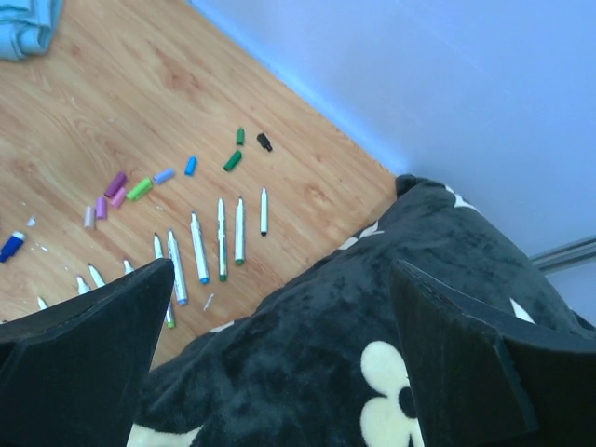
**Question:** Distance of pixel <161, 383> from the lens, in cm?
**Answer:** 34.2 centimeters

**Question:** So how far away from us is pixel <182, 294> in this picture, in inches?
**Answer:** 19.2 inches

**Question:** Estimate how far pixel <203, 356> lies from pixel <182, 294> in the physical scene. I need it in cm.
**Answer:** 14.3 centimeters

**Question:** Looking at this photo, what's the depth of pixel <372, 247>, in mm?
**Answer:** 453 millimeters

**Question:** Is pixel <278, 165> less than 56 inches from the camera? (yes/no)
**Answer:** yes

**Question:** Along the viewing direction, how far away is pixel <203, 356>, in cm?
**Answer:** 36.3 centimeters

